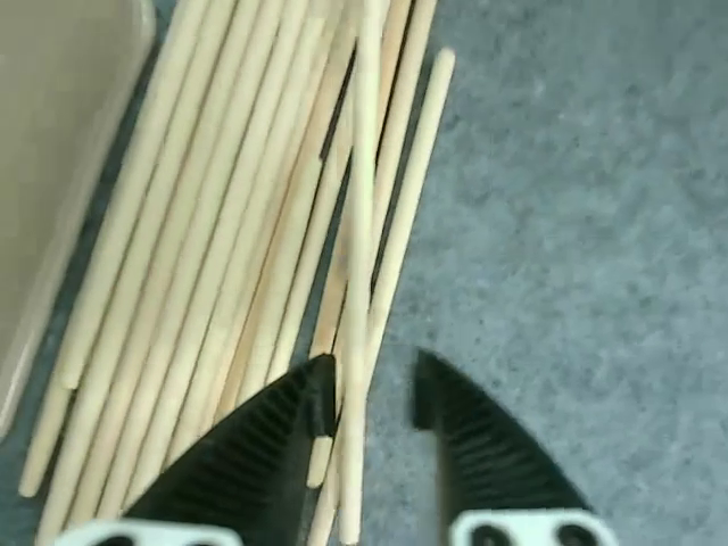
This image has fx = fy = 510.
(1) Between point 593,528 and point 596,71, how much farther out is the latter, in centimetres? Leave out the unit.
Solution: 8.3
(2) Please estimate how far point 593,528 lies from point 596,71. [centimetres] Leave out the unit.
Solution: 13.5
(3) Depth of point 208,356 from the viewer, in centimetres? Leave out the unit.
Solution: 14.6
